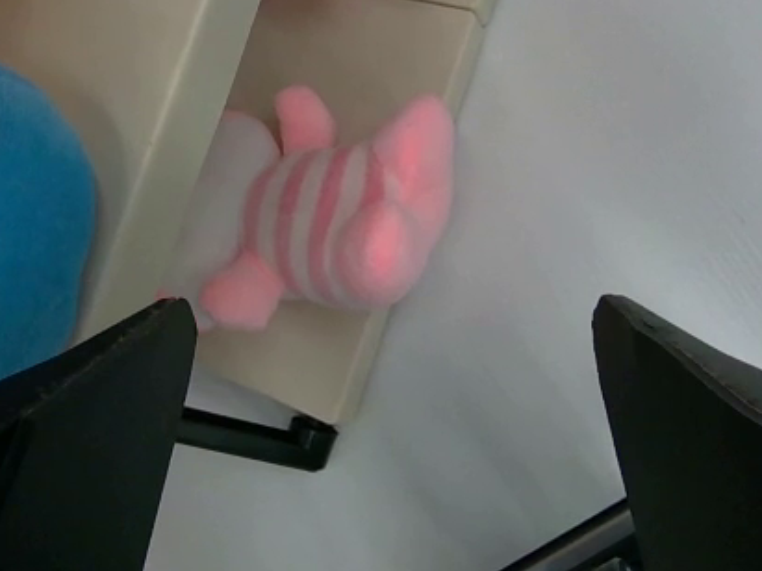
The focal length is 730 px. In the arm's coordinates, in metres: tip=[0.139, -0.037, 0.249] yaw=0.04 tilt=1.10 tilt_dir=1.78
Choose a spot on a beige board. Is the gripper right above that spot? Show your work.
Beige board: pixel (373, 50)
Going straight down, the gripper lands at: (540, 352)
Gap right in the picture ≈ -0.080 m
Gap up in the picture ≈ 0.163 m
Picture right, in the arm's axes = (cos(yaw), sin(yaw)) = (cos(0.04), sin(0.04)) = (0.999, 0.040)
Picture up, in the arm's axes = (-sin(yaw), cos(yaw)) = (-0.040, 0.999)
Move = gap right × picture right + gap up × picture up = -0.080 × (0.999, 0.040) + 0.163 × (-0.040, 0.999) = (-0.086, 0.160) m
New position = tip + move = (0.139, -0.037) + (-0.086, 0.160) = (0.053, 0.123) m
Distance to move = √((-0.086)² + 0.160²) = 0.182 m
Lined up (within 0.02 m)? 0.182 ≥ 0.02, so no
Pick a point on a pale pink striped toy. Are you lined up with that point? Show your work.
Pale pink striped toy: pixel (316, 221)
Going straight down, the gripper lands at: (540, 352)
Gap right in the picture ≈ -0.082 m
Gap up in the picture ≈ 0.054 m
Picture right, in the arm's axes = (cos(yaw), sin(yaw)) = (cos(0.04), sin(0.04)) = (0.999, 0.040)
Picture up, in the arm's axes = (-sin(yaw), cos(yaw)) = (-0.040, 0.999)
Move = gap right × picture right + gap up × picture up = -0.082 × (0.999, 0.040) + 0.054 × (-0.040, 0.999) = (-0.084, 0.051) m
New position = tip + move = (0.139, -0.037) + (-0.084, 0.051) = (0.055, 0.014) m
Distance to move = √((-0.084)² + 0.051²) = 0.098 m
Lined up (within 0.02 m)? 0.098 ≥ 0.02, so no
